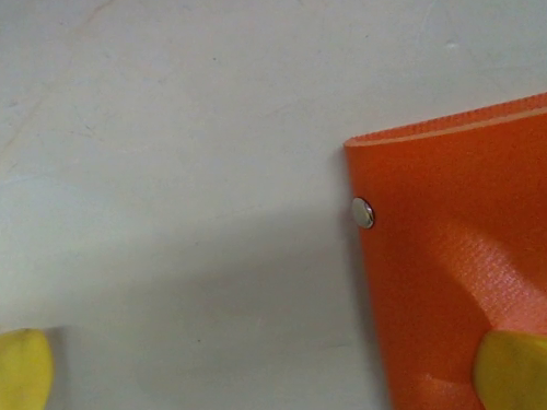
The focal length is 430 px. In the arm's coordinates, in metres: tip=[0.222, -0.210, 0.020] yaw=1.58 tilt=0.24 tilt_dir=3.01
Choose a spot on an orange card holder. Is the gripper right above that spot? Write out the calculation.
Orange card holder: pixel (487, 246)
Where the gripper would land: (263, 335)
Error right in the image ≈ 0.044 m
Error up in the image ≈ 0.025 m
Image right, in the arm's axes = (cos(yaw), sin(yaw)) = (cos(1.58), sin(1.58)) = (-0.009, 1.000)
Image up, in the arm's axes = (-sin(yaw), cos(yaw)) = (-1.000, -0.009)
Move = error right × image right + error up × image up = 0.044 × (-0.009, 1.000) + 0.025 × (-1.000, -0.009) = (-0.025, 0.044) m
Goal = tip + move = (0.222, -0.210) + (-0.025, 0.044) = (0.197, -0.166) m
Length of the move = √((-0.025)² + 0.044²) = 0.051 m
Lined up (within 0.02 m)? 0.051 ≥ 0.02, so no
